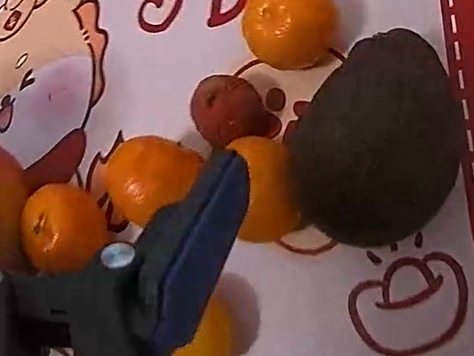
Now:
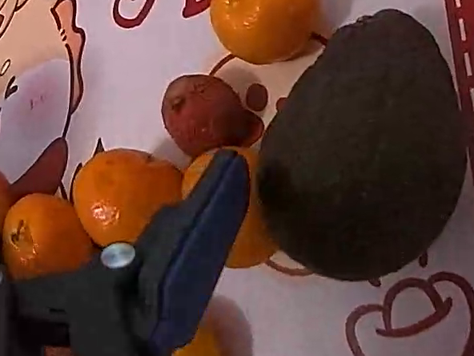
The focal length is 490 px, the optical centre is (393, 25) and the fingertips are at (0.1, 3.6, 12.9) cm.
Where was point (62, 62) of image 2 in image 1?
[84, 59]
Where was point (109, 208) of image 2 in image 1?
[143, 185]
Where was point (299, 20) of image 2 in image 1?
[321, 34]
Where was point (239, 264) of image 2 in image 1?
[254, 240]
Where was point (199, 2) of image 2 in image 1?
[224, 14]
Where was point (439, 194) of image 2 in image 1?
[440, 187]
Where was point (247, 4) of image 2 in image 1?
[278, 16]
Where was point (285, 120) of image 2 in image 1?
[308, 120]
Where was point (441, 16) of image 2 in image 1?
[440, 38]
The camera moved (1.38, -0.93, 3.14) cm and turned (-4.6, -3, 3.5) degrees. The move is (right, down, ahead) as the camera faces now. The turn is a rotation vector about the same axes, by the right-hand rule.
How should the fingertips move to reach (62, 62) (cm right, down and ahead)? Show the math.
Same point in image 1: (84, 59)
Lens distortion: too large to triangulate
Estimated depth ≈ 21.6 cm
Right of the camera ≈ -17.5 cm
Down from the camera ≈ 1.9 cm
From the fingertips = (right, down, depth) − fingertips = (-17.5, 1.9, 21.6) − (0.1, 3.6, 12.9) = (-17.6, -1.7, 8.7) cm
Between the fingers? no
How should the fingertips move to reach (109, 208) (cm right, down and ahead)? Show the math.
Same point in image 1: (143, 185)
Lens distortion: too large to triangulate
Estimated depth ≈ 13.4 cm
Right of the camera ≈ -9.4 cm
Down from the camera ≈ 6.0 cm
From the fingertips = (right, down, depth) − fingertips = (-9.4, 6.0, 13.4) − (0.1, 3.6, 12.9) = (-9.5, 2.4, 0.5) cm
Between the fingers? no
